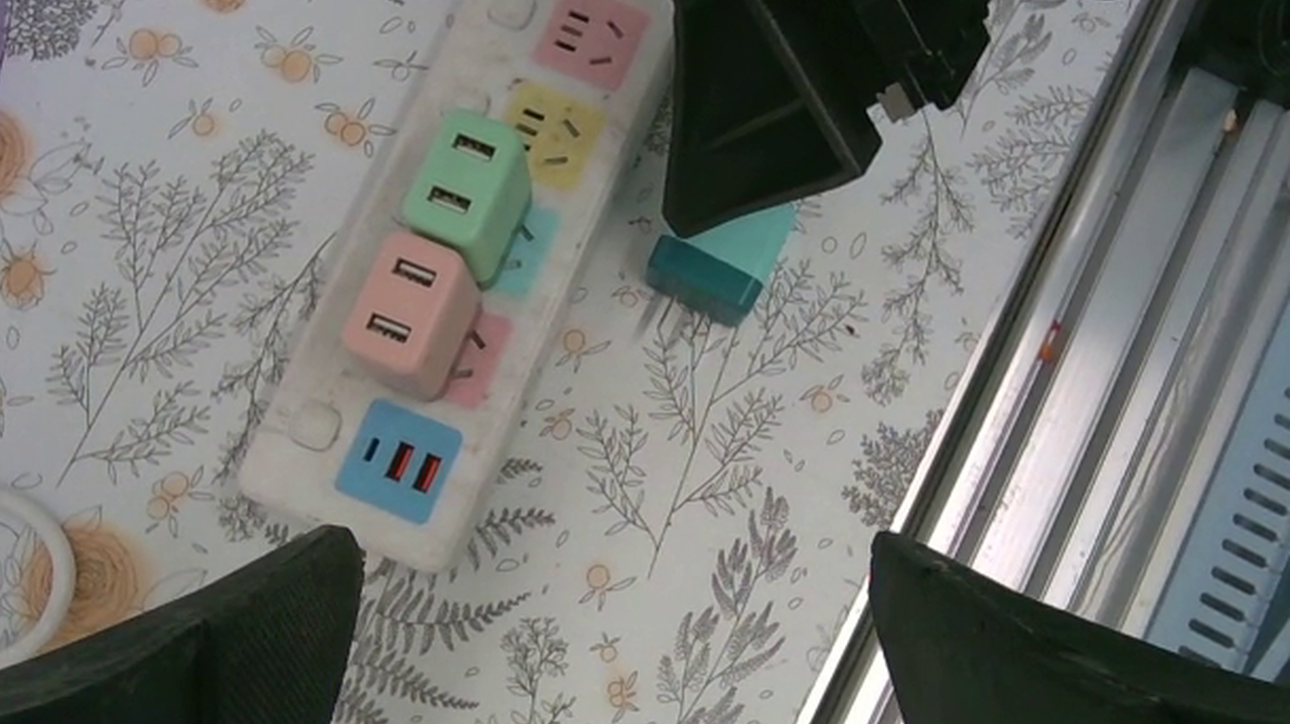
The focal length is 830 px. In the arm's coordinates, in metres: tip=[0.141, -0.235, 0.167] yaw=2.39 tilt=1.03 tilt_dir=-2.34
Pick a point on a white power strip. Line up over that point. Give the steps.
White power strip: pixel (392, 494)
Spot straight below the gripper: (605, 561)
Error right in the image ≈ -0.071 m
Error up in the image ≈ 0.021 m
Image right, in the arm's axes = (cos(yaw), sin(yaw)) = (cos(2.39), sin(2.39)) = (-0.731, 0.683)
Image up, in the arm's axes = (-sin(yaw), cos(yaw)) = (-0.683, -0.731)
Move = error right × image right + error up × image up = -0.071 × (-0.731, 0.683) + 0.021 × (-0.683, -0.731) = (0.038, -0.064) m
New position = tip + move = (0.141, -0.235) + (0.038, -0.064) = (0.179, -0.299) m
Distance to move = √(0.038² + (-0.064)²) = 0.074 m
Lined up to begin with (within 0.02 m)? 0.074 ≥ 0.02, so no
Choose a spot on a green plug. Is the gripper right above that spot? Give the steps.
Green plug: pixel (464, 189)
Spot straight below the gripper: (605, 561)
Error right in the image ≈ -0.042 m
Error up in the image ≈ 0.108 m
Image right, in the arm's axes = (cos(yaw), sin(yaw)) = (cos(2.39), sin(2.39)) = (-0.731, 0.683)
Image up, in the arm's axes = (-sin(yaw), cos(yaw)) = (-0.683, -0.731)
Move = error right × image right + error up × image up = -0.042 × (-0.731, 0.683) + 0.108 × (-0.683, -0.731) = (-0.043, -0.108) m
New position = tip + move = (0.141, -0.235) + (-0.043, -0.108) = (0.098, -0.343) m
Distance to move = √((-0.043)² + (-0.108)²) = 0.116 m
Lined up (within 0.02 m)? 0.116 ≥ 0.02, so no
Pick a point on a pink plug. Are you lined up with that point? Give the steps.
Pink plug: pixel (407, 312)
Spot straight below the gripper: (605, 561)
Error right in the image ≈ -0.057 m
Error up in the image ≈ 0.070 m
Image right, in the arm's axes = (cos(yaw), sin(yaw)) = (cos(2.39), sin(2.39)) = (-0.731, 0.683)
Image up, in the arm's axes = (-sin(yaw), cos(yaw)) = (-0.683, -0.731)
Move = error right × image right + error up × image up = -0.057 × (-0.731, 0.683) + 0.070 × (-0.683, -0.731) = (-0.006, -0.090) m
New position = tip + move = (0.141, -0.235) + (-0.006, -0.090) = (0.135, -0.325) m
Distance to move = √((-0.006)² + (-0.090)²) = 0.090 m
Lined up (within 0.02 m)? 0.090 ≥ 0.02, so no
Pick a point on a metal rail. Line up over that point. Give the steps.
Metal rail: pixel (1121, 462)
Spot straight below the gripper: (605, 561)
Error right in the image ≈ 0.199 m
Error up in the image ≈ 0.037 m
Image right, in the arm's axes = (cos(yaw), sin(yaw)) = (cos(2.39), sin(2.39)) = (-0.731, 0.683)
Image up, in the arm's axes = (-sin(yaw), cos(yaw)) = (-0.683, -0.731)
Move = error right × image right + error up × image up = 0.199 × (-0.731, 0.683) + 0.037 × (-0.683, -0.731) = (-0.171, 0.109) m
New position = tip + move = (0.141, -0.235) + (-0.171, 0.109) = (-0.030, -0.126) m
Distance to move = √((-0.171)² + 0.109²) = 0.203 m
Lined up to begin with (within 0.02 m)? 0.203 ≥ 0.02, so no
